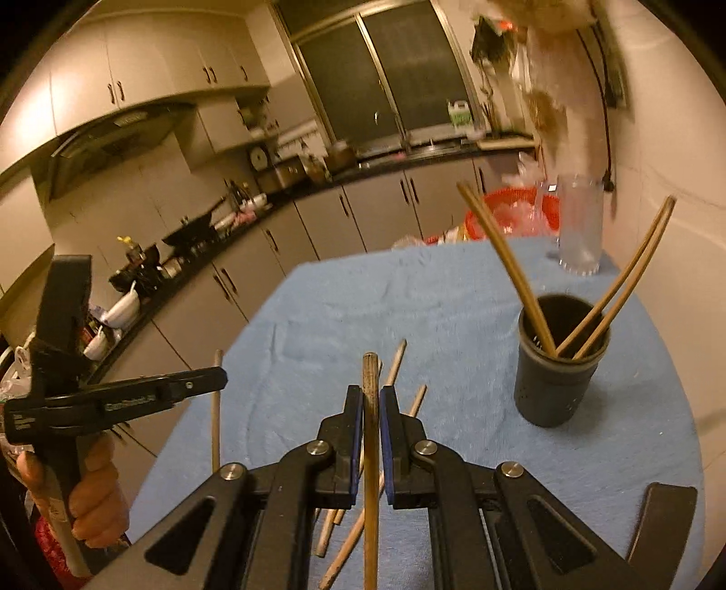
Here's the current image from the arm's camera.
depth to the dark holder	16.2 cm
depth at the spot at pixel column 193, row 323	100.2 cm
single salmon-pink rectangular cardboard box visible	no
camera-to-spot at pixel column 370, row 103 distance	158.0 cm
